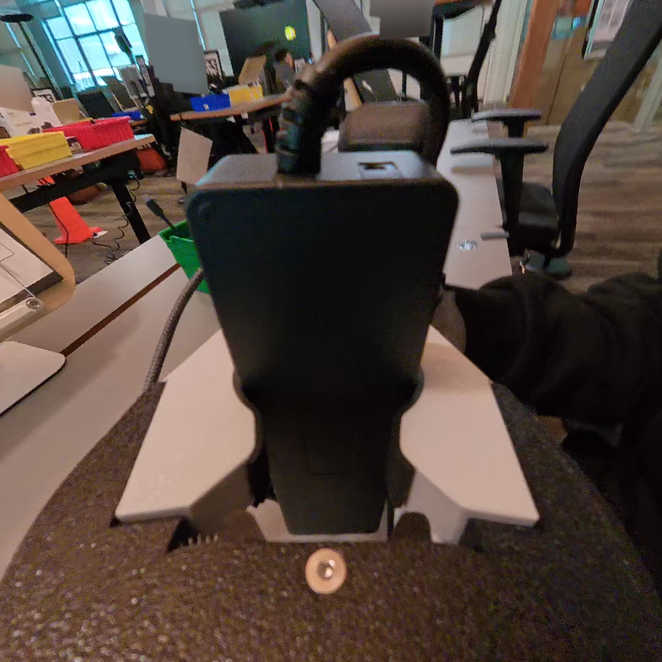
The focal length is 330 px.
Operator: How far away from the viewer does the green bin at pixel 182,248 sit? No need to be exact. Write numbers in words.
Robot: forty-nine centimetres
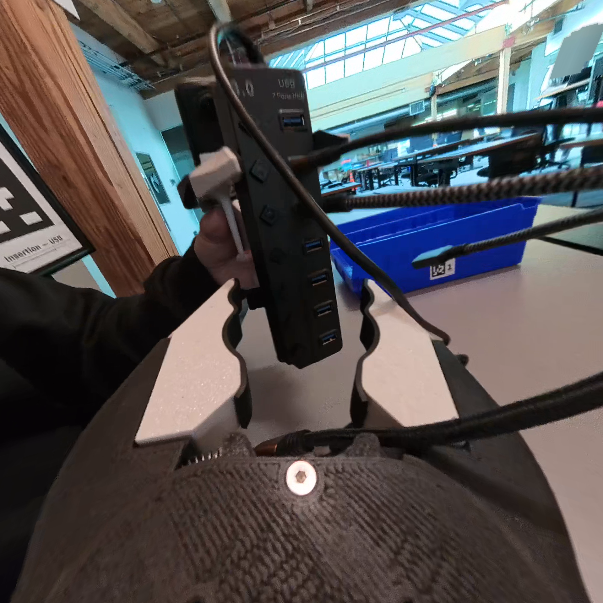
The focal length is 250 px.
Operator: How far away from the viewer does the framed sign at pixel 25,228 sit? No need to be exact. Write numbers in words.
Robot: fifty-six centimetres
